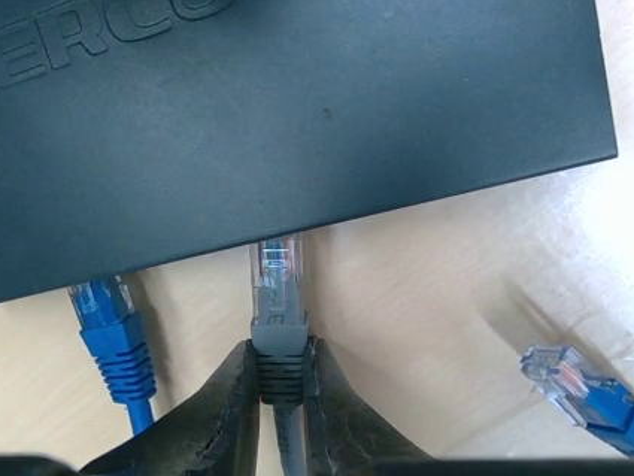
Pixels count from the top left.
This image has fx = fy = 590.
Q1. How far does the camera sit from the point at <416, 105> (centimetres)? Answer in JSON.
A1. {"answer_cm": 11.0}

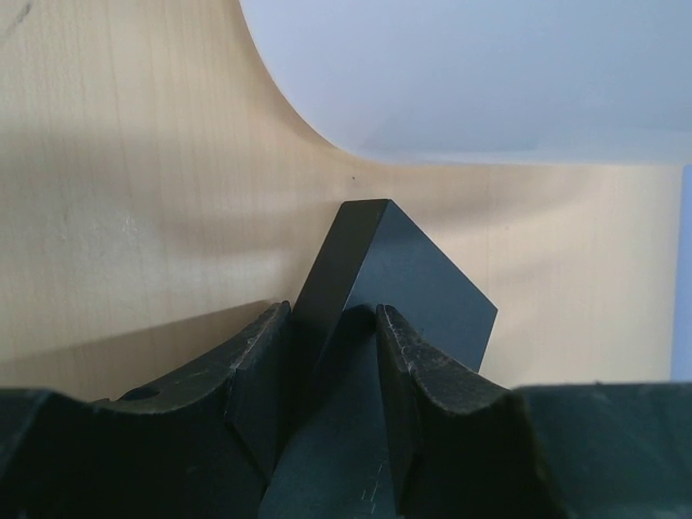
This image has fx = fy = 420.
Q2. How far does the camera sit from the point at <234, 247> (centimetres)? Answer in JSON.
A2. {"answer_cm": 13.8}

